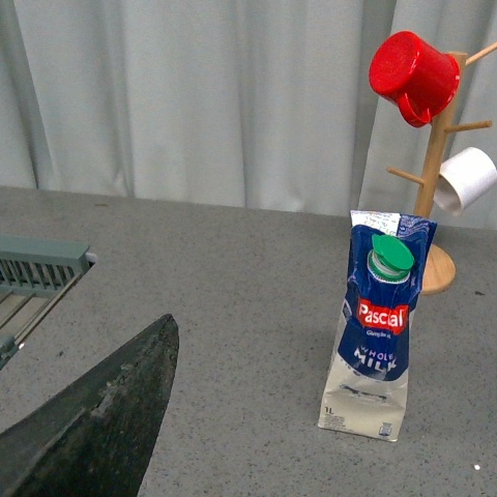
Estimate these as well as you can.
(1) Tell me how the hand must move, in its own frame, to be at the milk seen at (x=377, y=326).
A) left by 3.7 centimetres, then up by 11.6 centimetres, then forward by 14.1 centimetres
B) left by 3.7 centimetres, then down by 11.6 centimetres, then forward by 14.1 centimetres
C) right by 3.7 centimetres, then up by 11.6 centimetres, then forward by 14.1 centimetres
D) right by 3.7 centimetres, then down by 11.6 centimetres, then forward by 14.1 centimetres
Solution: D
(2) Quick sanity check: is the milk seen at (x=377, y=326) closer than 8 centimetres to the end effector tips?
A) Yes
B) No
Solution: B
